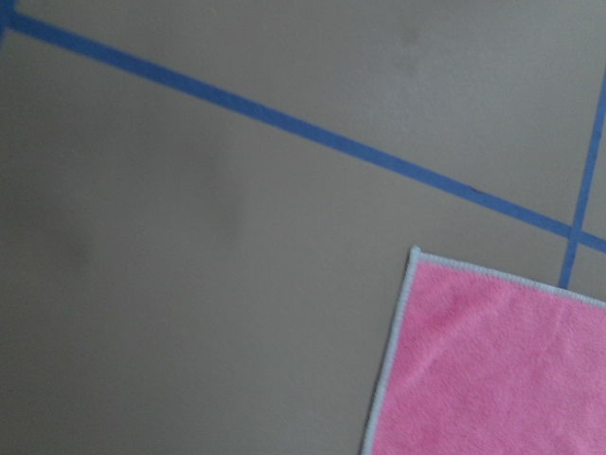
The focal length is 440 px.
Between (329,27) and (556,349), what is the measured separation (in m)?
0.286

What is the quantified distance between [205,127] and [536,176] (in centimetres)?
24.2

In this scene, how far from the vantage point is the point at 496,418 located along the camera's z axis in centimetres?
31.3

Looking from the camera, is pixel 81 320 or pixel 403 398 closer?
pixel 81 320

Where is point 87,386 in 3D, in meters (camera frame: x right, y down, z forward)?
(-0.117, 0.085, 0.238)

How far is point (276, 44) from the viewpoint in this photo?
0.878 ft

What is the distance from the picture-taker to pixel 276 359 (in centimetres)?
26.9

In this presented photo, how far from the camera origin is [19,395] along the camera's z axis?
228 millimetres

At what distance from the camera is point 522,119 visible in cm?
32.3

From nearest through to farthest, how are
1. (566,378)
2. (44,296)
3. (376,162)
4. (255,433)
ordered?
1. (44,296)
2. (255,433)
3. (376,162)
4. (566,378)

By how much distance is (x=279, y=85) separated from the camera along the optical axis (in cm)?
26.8

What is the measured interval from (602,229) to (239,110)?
0.976 ft

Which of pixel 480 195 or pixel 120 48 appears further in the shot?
pixel 480 195

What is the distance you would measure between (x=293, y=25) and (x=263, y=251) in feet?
0.461

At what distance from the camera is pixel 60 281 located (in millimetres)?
233

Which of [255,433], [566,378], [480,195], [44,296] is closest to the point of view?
[44,296]

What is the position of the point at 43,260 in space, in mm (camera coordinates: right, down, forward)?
(-136, 16, 230)

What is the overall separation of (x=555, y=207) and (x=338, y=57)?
0.655ft

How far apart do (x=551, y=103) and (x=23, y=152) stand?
0.353 meters

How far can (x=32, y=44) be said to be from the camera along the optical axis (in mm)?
228

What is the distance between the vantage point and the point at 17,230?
0.743 ft

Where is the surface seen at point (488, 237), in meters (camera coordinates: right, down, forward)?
(0.132, 0.006, 0.315)

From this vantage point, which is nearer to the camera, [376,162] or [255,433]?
[255,433]
